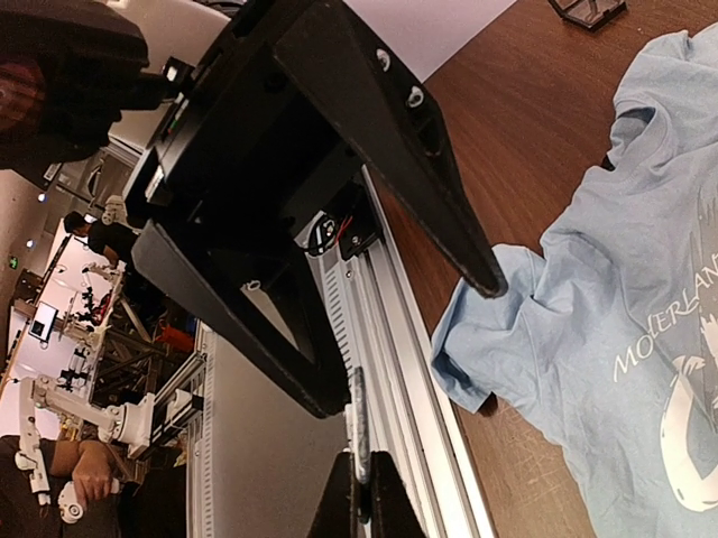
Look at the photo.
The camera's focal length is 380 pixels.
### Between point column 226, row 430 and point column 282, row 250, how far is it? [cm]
~54 cm

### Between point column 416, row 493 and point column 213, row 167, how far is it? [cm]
~31 cm

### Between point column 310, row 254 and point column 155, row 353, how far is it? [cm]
~323 cm

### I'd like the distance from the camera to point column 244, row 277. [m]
Its depth is about 0.13 m.

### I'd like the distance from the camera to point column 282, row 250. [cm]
It's about 14 cm away.

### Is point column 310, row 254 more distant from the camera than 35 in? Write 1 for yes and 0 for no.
0

